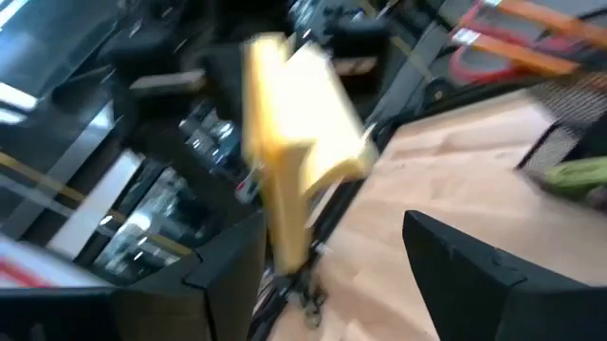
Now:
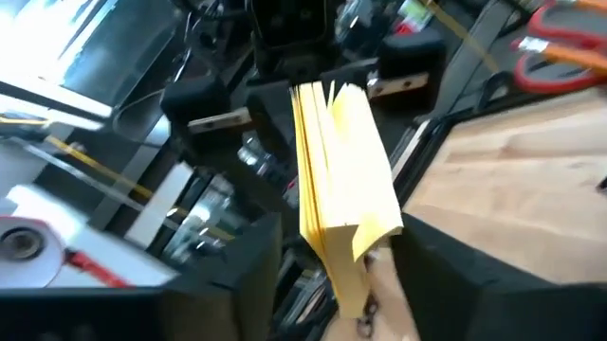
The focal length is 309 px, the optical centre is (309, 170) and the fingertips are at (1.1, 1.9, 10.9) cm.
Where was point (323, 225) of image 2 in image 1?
[277, 140]
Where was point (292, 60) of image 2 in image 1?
[248, 26]
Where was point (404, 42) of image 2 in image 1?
[354, 25]
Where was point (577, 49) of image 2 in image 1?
[503, 43]
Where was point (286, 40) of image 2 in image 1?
[243, 7]
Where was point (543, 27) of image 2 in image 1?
[474, 23]
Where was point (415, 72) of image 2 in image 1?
[364, 55]
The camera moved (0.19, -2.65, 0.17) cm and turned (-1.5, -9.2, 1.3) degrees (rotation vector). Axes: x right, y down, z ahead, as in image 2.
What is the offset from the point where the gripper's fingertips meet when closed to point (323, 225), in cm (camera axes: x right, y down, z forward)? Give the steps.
In image 1: (277, 140)
Lens distortion: small
Without the rotation = (277, 140) rotated by (1.5, 9.2, -1.3) degrees = (326, 132)
Disparity in y = 132 − 225 = -93 px
Pixels from centre = 132 − 170 = -38 px
Depth = (focal length × move down − pixels from centre × move ahead) / disparity = (309 × (-2.65) − (-38) × 0.17) / (-93) = (-818.85 − (-6.46)) / (-93) = -812.39 / (-93) = 8.7 cm
Right of the camera = (x − centre x) × depth / focal length = (323 − 309) × 8.7 / 309 = 0.4 cm
Down from the camera = (y − centre y) × depth / focal length = (225 − 170) × 8.7 / 309 = 1.5 cm
From the fingertips = (right, down, depth) − fingertips = (0.4, 1.5, 8.7) − (1.1, 1.9, 10.9) = (-0.7, -0.4, -2.2) cm
Between the fingers? maybe
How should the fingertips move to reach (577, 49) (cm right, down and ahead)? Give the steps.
In image 1: (503, 43)
Lens distortion: small
Without the rotation = (503, 43) rotated by (1.5, 9.2, -1.3) degrees = (580, 11)
Disparity in y = 11 − 49 = -38 px
Pixels from centre = 11 − 170 = -159 px
Depth = (focal length × move down − pixels from centre × move ahead) / disparity = (309 × (-2.65) − (-159) × 0.17) / (-38) = (-818.85 − (-27.03)) / (-38) = -791.82 / (-38) = 20.8 cm
Right of the camera ≈ 18.2 cm
Down from the camera ≈ -8.2 cm
From the fingertips = (right, down, depth) − fingertips = (18.2, -8.2, 20.8) − (1.1, 1.9, 10.9) = (17.1, -10.1, 9.9) cm
Between the fingers? no
